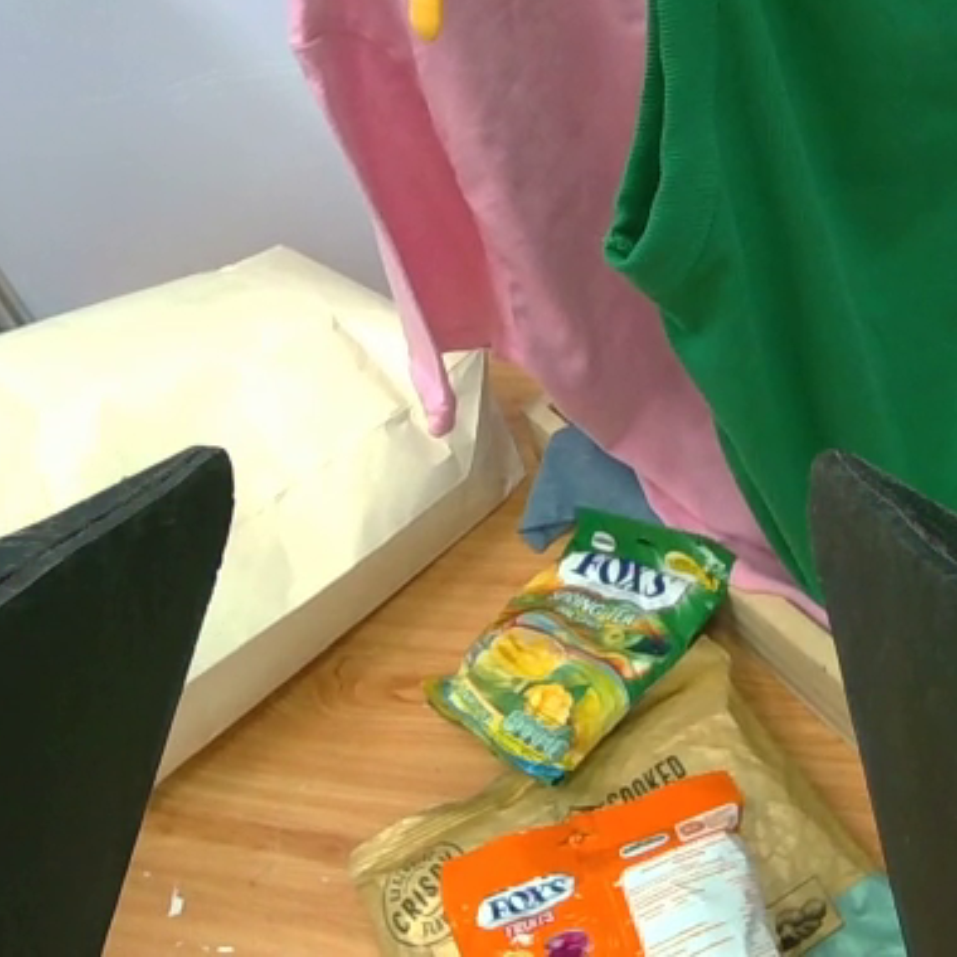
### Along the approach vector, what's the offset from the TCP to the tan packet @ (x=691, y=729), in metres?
~0.081 metres.

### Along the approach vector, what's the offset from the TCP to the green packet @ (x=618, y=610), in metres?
~0.151 metres.

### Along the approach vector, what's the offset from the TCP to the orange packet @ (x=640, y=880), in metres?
~0.011 metres.

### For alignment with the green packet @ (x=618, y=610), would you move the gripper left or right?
Right.

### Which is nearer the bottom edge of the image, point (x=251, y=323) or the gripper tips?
The gripper tips.

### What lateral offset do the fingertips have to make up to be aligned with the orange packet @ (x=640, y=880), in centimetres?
Right 4.1 centimetres.

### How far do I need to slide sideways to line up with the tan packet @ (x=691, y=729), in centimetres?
Right 7.0 centimetres.

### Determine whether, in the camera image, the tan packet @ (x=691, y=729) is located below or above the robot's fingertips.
Below.

